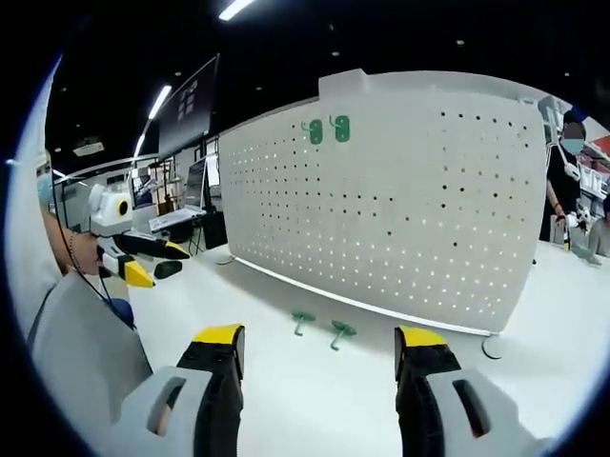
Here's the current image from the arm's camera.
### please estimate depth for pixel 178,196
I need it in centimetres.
~368.8 cm.

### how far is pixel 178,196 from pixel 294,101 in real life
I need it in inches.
~125.4 in.

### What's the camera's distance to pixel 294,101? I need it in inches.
~129.7 in.

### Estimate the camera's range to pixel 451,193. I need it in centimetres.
~22.5 cm.

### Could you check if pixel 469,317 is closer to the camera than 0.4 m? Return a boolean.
True

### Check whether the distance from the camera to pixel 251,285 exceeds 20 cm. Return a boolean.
True

